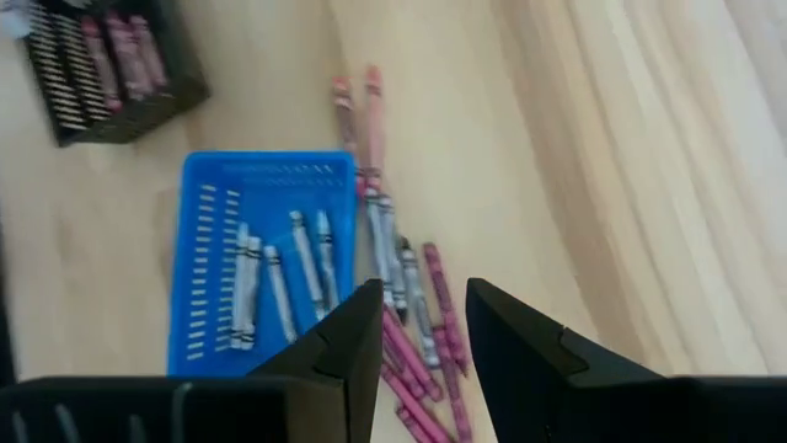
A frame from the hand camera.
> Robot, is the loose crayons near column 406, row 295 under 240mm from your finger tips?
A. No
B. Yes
B
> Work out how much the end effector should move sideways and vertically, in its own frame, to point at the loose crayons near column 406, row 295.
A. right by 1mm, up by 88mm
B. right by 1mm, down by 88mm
B
